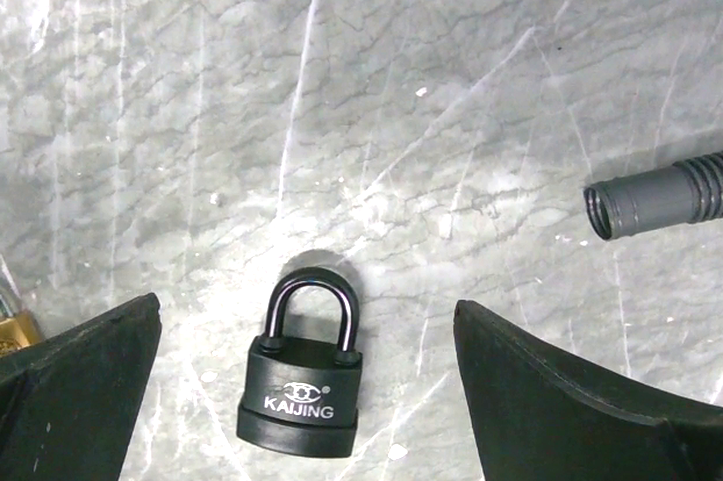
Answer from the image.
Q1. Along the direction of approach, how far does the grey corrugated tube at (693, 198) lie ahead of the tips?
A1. 51 mm

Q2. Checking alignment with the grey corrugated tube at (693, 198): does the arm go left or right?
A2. Right

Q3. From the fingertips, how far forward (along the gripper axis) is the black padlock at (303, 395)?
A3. 13 mm

